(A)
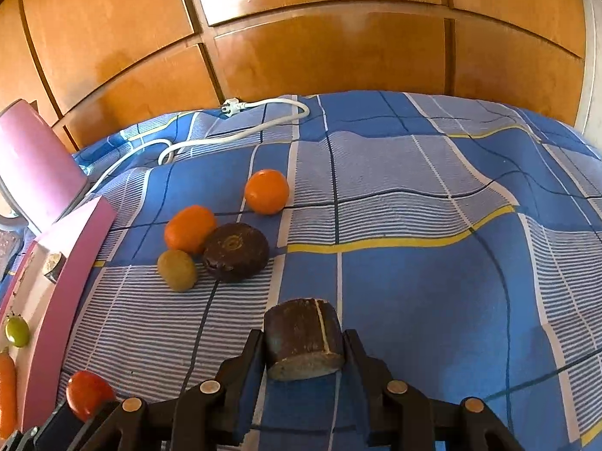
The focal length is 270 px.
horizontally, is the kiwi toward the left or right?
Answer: Left.
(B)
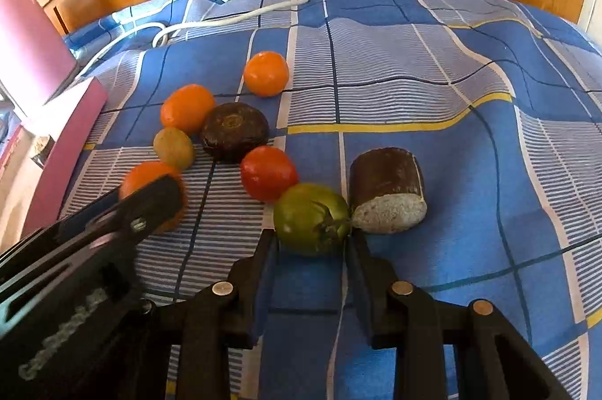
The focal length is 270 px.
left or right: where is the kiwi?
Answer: Left.
